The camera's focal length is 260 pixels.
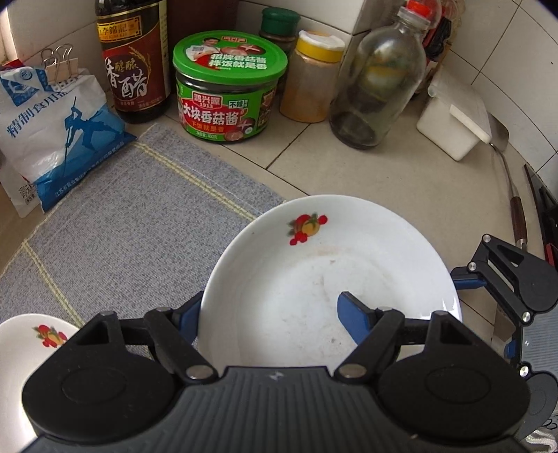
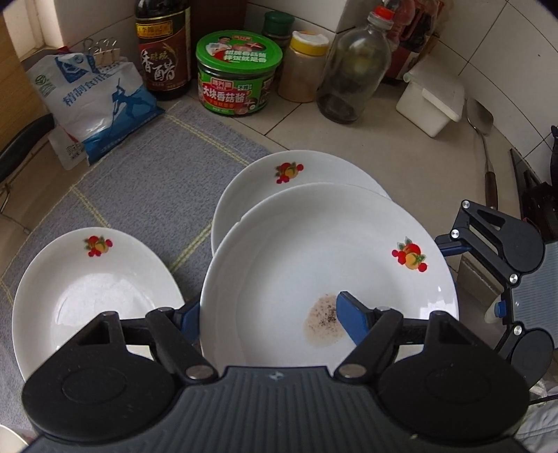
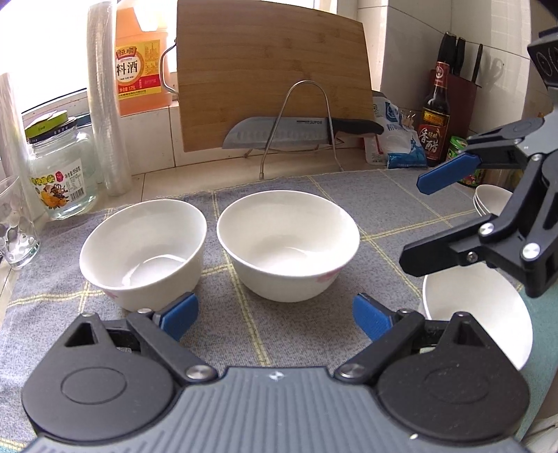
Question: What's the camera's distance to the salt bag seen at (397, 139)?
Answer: 18 inches

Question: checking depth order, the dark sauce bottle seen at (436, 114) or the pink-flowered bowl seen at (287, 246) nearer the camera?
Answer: the pink-flowered bowl

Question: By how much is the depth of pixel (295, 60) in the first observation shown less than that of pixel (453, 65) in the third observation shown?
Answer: 9 inches

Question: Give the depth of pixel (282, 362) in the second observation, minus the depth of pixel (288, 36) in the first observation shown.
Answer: -3 inches

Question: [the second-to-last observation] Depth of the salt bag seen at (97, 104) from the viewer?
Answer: 8 inches

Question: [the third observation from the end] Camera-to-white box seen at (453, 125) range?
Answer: 11 inches

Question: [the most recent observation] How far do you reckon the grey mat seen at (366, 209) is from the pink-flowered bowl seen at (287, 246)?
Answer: 6 inches

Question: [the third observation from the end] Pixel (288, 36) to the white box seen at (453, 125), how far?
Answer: 10 inches

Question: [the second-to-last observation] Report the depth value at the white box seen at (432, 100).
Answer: 12 inches

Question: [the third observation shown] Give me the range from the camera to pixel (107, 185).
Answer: 13 inches

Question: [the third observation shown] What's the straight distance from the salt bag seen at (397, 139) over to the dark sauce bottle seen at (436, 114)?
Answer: 5 inches

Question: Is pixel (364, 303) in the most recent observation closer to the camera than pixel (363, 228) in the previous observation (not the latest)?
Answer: yes

